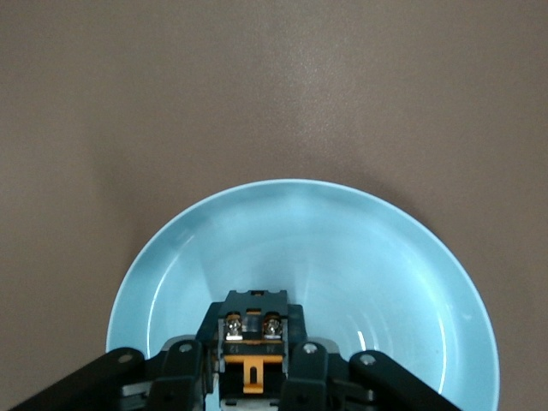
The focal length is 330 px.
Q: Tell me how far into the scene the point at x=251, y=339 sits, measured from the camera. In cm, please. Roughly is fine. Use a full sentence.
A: The point at x=251, y=339 has a depth from the camera of 14 centimetres.
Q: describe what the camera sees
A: A black gripper with an orange part is in front of a shiny light blue plate on a plain brownish surface.
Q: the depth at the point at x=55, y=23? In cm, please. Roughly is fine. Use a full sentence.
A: From the viewpoint of this photo, the point at x=55, y=23 is 17 centimetres away.
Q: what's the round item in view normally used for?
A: serving or holding food
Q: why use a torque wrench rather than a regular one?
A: It lets you tighten a fastener to a set torque so it isn't too loose or too tight.
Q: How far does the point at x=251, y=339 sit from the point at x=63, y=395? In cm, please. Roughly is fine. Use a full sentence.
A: The distance of the point at x=63, y=395 from the point at x=251, y=339 is about 7 centimetres.
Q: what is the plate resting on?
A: The plate is on a plain brown surface.
